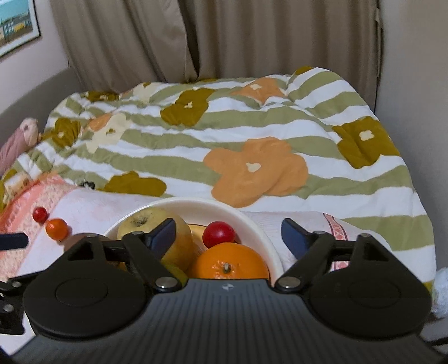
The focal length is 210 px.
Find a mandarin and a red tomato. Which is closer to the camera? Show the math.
Mandarin: at (56, 229), depth ≈ 22.2 cm
Red tomato: at (218, 234), depth ≈ 17.9 cm
Depths: 17.9 < 22.2
Closer to the camera: red tomato
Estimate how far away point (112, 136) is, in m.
0.808
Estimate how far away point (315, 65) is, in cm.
96.9
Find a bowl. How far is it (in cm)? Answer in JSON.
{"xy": [261, 232], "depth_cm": 17.6}
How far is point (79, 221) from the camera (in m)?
0.260
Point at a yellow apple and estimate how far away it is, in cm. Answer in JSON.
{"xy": [146, 224], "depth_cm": 15.7}
